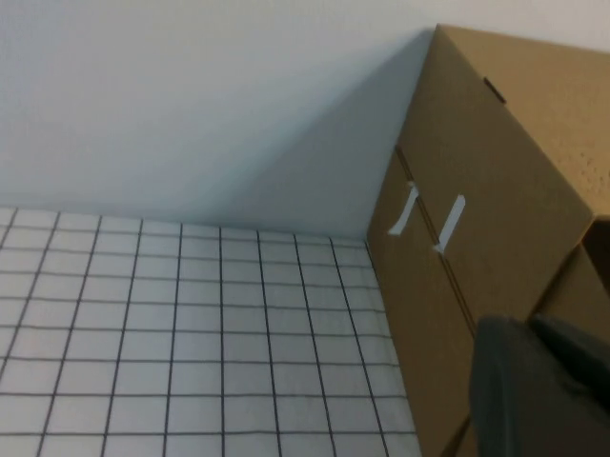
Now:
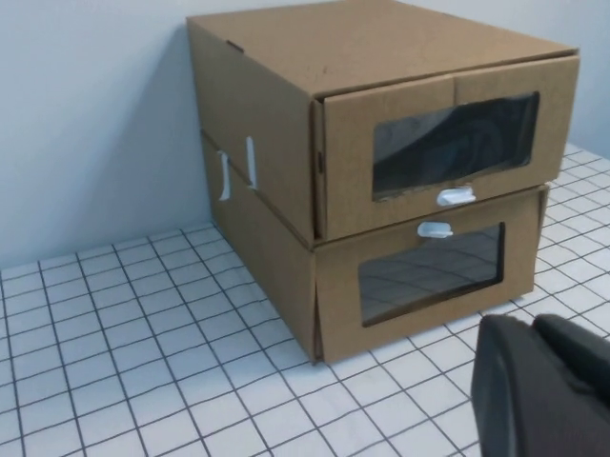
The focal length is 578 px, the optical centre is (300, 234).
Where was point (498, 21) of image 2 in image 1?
out of view
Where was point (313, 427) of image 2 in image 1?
out of view
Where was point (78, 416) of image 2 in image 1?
[170, 433]
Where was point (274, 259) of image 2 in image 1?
[432, 340]
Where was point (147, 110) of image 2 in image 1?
[347, 109]
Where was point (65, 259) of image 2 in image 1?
[207, 231]
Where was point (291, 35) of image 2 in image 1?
[560, 94]
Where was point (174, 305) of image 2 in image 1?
[301, 332]
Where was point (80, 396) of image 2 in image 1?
[178, 408]
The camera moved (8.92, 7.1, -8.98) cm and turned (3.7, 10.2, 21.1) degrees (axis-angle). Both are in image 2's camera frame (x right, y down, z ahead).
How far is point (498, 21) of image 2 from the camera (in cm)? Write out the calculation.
In image 1: out of view, so can't triangulate
Depth by eye ≈ 92.1 cm
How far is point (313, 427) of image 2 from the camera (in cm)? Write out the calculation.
In image 1: out of view, so can't triangulate
Depth by eye ≈ 52.6 cm
